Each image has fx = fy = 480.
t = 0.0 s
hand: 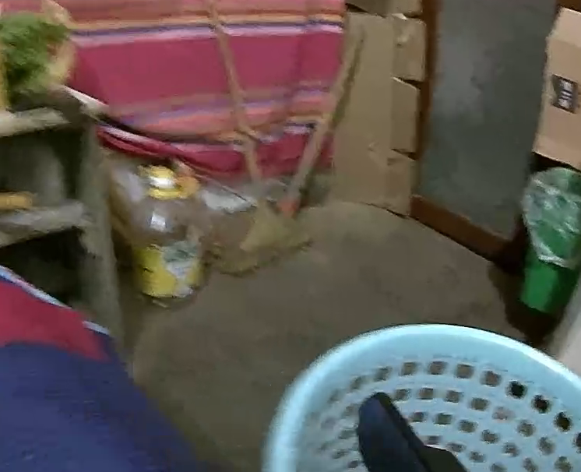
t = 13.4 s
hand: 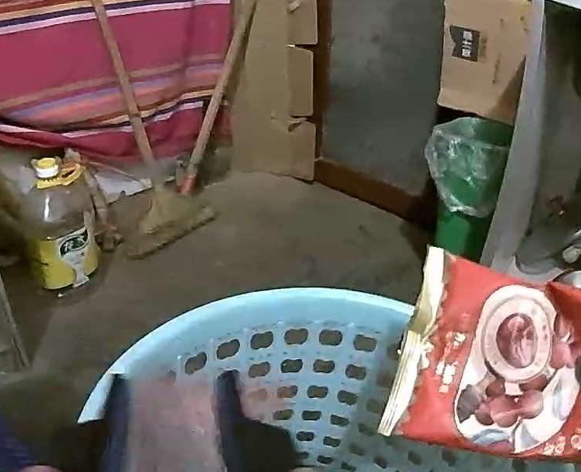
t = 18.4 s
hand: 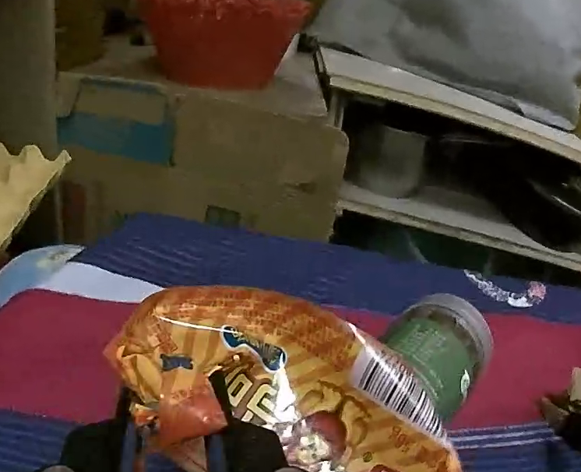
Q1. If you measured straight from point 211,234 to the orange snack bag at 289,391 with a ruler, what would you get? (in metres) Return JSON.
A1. {"result_m": 0.20}

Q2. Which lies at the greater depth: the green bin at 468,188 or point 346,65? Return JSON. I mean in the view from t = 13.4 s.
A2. {"result": "point 346,65"}

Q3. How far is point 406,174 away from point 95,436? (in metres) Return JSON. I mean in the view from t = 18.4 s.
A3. {"result_m": 0.77}

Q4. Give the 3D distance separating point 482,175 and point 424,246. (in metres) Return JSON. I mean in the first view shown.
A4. {"result_m": 0.31}

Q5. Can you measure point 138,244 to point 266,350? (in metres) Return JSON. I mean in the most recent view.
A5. {"result_m": 0.19}

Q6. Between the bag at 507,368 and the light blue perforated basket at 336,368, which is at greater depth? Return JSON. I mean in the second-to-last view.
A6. {"result": "light blue perforated basket"}

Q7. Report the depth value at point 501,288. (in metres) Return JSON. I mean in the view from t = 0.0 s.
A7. {"result_m": 1.39}

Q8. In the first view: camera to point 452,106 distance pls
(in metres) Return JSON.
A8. {"result_m": 1.50}

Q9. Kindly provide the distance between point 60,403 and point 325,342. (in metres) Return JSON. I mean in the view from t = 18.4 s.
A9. {"result_m": 0.14}

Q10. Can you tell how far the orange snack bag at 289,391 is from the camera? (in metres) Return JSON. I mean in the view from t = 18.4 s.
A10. {"result_m": 0.12}

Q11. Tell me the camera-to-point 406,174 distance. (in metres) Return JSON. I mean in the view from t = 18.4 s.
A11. {"result_m": 0.80}

